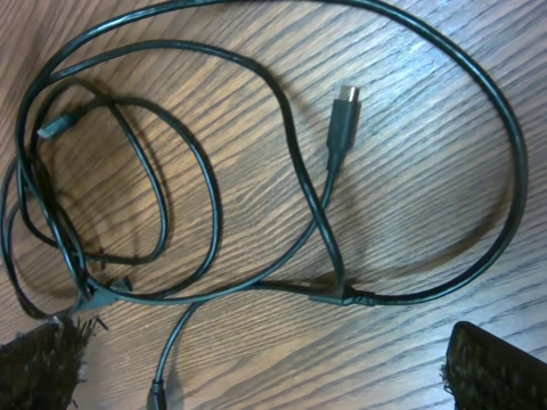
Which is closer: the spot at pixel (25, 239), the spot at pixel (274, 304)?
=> spot at pixel (274, 304)
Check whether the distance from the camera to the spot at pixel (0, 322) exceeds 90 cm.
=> no
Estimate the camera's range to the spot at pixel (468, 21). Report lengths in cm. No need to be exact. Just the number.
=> 15
